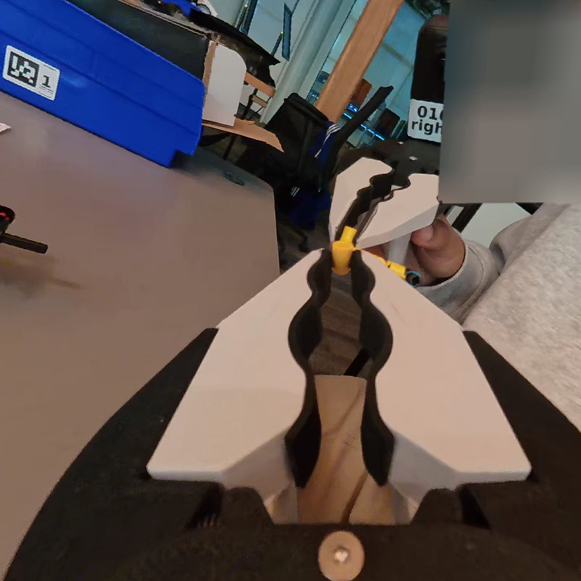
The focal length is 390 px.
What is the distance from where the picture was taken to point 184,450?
0.232 ft

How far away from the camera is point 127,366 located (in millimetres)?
205

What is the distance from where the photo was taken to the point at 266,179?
89.31 inches

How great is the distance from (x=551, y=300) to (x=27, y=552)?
11.44 inches

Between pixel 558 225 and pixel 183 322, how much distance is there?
287 mm

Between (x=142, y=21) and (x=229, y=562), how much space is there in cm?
50.0

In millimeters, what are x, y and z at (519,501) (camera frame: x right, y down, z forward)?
(36, 33, 55)

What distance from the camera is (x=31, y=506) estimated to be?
0.140 m

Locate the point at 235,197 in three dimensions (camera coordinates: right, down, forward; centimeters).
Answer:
(-6.3, -11.7, 49.9)

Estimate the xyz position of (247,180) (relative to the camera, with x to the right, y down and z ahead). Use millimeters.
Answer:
(-57, -165, 588)

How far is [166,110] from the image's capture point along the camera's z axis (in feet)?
1.388

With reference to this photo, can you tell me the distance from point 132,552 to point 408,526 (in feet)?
0.127

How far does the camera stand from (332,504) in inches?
8.13

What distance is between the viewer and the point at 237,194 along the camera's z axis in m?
0.513

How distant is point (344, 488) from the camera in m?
0.223

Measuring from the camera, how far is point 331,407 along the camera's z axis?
295mm
